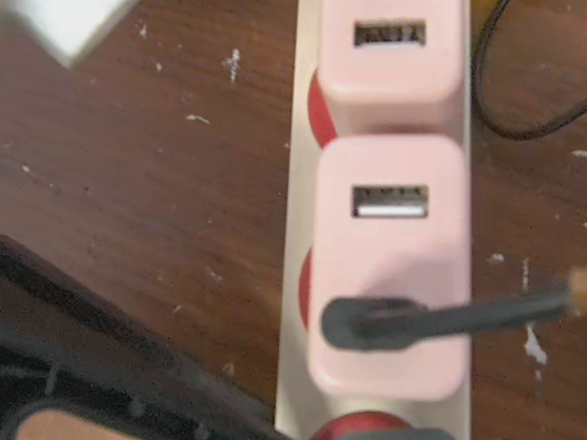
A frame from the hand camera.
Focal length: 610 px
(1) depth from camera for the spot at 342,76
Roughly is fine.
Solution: 9 centimeters
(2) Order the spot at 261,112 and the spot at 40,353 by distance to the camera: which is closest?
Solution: the spot at 40,353
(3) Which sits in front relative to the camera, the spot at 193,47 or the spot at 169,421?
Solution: the spot at 169,421
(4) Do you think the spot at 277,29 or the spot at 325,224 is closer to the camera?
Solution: the spot at 325,224
